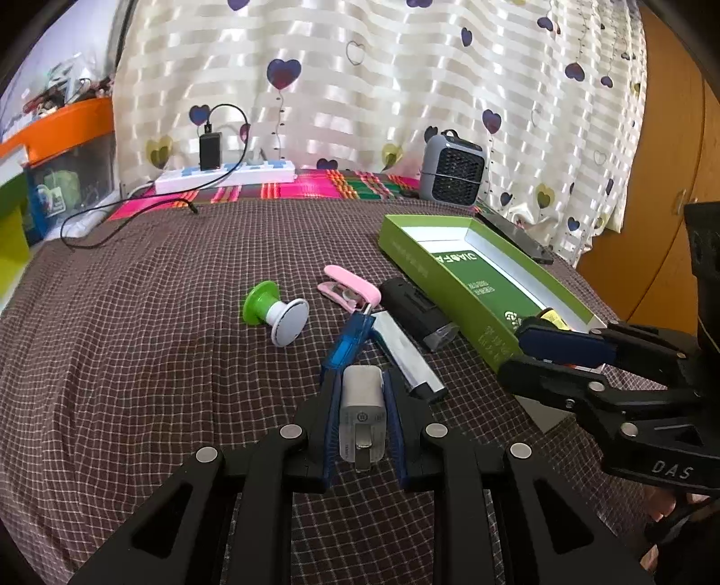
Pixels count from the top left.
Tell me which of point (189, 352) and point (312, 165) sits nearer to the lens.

point (189, 352)

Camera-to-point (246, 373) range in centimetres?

15.4

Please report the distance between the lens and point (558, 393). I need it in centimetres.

8.9

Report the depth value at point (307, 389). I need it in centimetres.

15.5

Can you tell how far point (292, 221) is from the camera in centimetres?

31.8

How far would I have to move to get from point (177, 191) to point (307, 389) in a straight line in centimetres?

42.4

